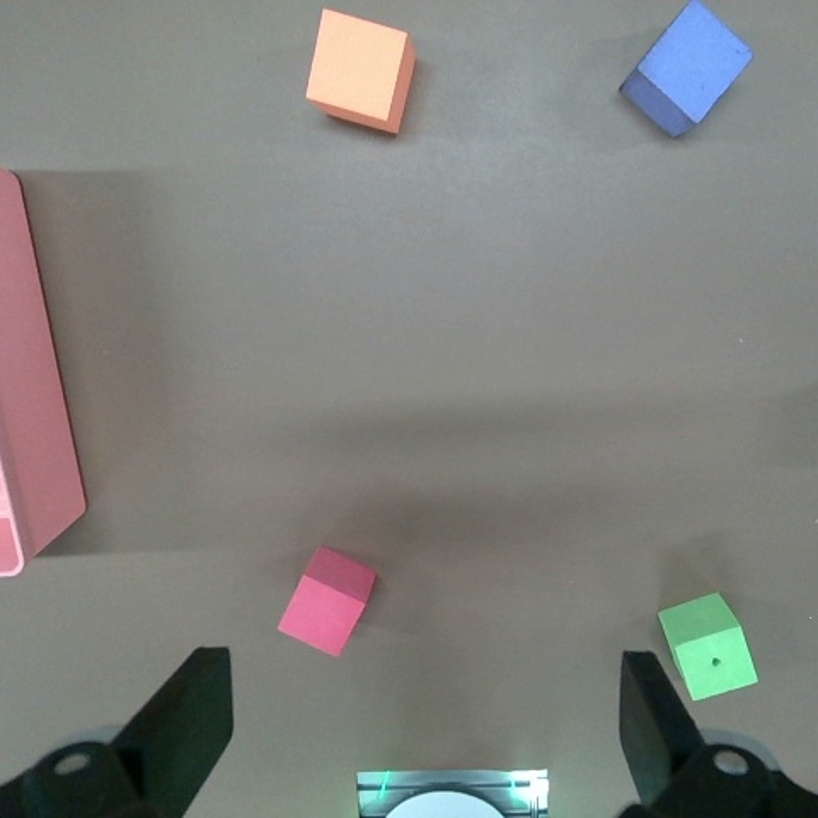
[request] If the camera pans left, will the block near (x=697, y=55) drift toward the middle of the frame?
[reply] no
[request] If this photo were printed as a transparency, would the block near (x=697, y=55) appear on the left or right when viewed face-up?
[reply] right
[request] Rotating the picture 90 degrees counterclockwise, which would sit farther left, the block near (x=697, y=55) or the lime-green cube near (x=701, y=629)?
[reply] the block
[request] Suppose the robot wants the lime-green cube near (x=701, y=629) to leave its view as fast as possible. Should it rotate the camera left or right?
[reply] left
